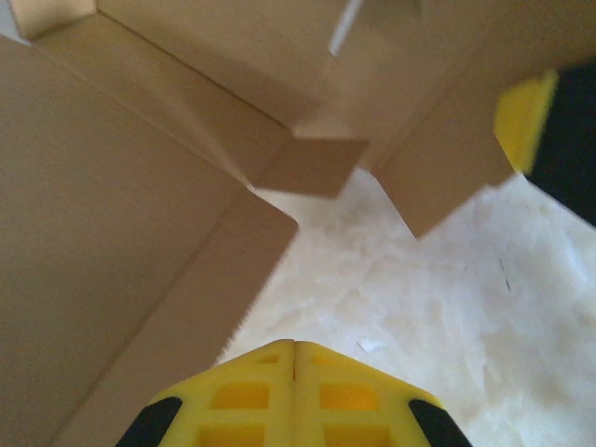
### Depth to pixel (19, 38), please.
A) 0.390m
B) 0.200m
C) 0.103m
B) 0.200m

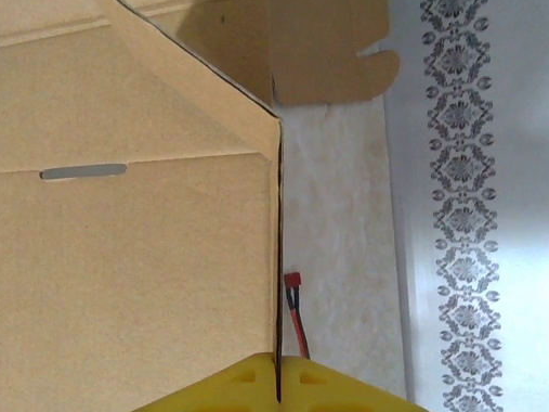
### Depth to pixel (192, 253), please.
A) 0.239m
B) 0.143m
B) 0.143m

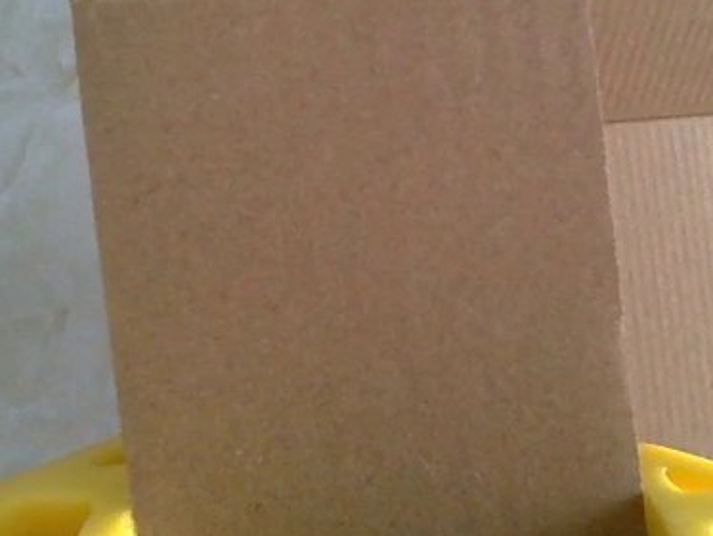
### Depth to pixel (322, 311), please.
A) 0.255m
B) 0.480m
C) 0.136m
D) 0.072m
D) 0.072m

